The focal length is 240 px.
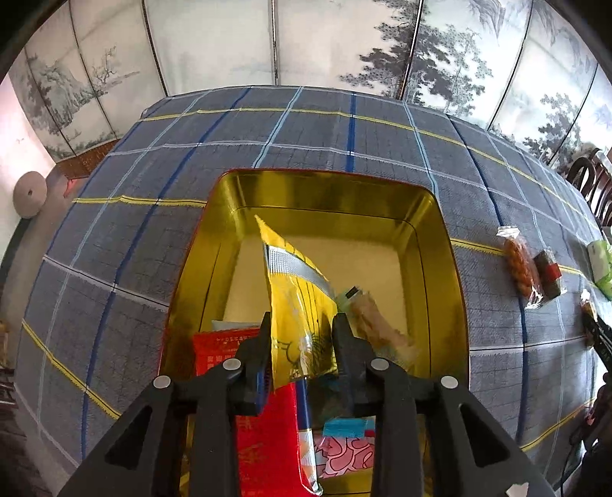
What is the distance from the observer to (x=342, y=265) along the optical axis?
0.19 metres

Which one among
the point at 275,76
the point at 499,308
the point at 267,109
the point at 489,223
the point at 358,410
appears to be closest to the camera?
the point at 358,410

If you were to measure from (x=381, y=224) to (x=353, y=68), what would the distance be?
31.69 inches

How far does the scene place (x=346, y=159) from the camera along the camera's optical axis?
0.845 feet

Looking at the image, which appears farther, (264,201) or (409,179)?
(409,179)

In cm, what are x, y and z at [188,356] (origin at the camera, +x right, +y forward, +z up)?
(-7.7, 13.4, -6.4)

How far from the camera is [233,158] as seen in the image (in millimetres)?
257

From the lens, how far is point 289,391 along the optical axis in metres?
0.10

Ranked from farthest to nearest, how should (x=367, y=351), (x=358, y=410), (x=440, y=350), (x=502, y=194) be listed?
1. (x=502, y=194)
2. (x=440, y=350)
3. (x=367, y=351)
4. (x=358, y=410)

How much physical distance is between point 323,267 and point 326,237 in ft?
0.09

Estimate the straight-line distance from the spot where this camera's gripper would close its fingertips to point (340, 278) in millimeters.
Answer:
65

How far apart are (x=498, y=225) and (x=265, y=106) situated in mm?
390

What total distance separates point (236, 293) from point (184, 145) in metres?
0.25

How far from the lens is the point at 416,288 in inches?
7.10

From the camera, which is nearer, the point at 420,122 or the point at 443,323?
the point at 443,323

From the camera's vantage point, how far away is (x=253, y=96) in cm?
35.4

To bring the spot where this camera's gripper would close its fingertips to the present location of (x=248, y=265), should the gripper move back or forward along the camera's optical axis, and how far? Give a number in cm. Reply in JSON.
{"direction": "forward", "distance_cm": 5.8}

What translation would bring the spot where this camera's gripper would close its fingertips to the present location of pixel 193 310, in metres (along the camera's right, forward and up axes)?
(-0.076, 0.016, 0.000)

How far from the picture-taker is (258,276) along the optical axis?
18.5cm

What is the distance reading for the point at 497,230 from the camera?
215mm

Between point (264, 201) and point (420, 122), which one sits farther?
point (420, 122)

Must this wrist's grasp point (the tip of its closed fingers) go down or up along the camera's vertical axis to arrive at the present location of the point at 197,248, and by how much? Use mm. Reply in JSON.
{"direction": "up", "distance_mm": 42}

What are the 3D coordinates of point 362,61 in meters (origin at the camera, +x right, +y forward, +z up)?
(0.206, 0.604, 0.716)

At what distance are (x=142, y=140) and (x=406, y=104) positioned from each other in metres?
0.50

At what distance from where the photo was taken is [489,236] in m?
0.21

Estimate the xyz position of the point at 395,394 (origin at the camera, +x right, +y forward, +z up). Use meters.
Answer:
(0.028, 0.060, -0.042)

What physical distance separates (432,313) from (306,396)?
0.373 feet
